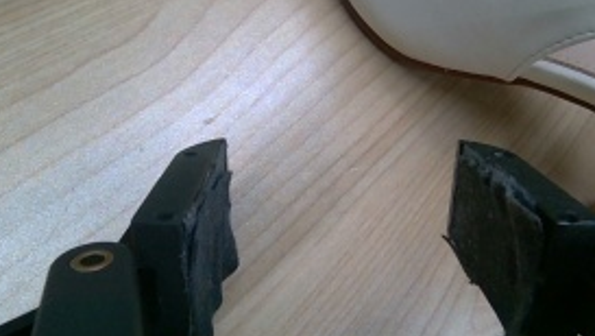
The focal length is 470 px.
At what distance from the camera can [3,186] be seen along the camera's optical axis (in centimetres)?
11.0

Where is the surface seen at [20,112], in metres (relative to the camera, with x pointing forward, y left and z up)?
(0.116, 0.069, 0.014)

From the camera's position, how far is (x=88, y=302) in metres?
0.061

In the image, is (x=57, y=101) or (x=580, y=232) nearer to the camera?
(x=580, y=232)

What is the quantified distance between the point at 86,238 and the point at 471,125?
12.5 cm

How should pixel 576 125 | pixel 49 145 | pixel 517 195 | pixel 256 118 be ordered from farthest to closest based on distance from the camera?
pixel 576 125 → pixel 256 118 → pixel 49 145 → pixel 517 195

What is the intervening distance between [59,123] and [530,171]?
108 millimetres

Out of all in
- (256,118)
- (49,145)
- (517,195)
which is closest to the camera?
(517,195)

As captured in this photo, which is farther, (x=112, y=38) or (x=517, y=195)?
(x=112, y=38)

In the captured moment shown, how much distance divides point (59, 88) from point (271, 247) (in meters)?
0.069

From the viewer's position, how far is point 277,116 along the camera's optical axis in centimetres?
13.9

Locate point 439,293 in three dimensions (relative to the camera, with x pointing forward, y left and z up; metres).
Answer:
(0.137, -0.041, -0.036)

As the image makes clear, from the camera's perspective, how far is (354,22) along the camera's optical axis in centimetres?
16.0

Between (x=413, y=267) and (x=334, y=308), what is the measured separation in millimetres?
28

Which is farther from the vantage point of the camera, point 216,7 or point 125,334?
point 216,7

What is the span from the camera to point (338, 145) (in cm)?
14.3

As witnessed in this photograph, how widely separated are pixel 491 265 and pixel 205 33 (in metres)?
0.101

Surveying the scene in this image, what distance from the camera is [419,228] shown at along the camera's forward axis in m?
0.142

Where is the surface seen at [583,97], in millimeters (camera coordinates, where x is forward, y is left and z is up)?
(125, -76, 19)

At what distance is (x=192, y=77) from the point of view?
134mm

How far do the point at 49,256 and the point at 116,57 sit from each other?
0.055 m

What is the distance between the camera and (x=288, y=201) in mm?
132

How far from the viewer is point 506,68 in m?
0.129
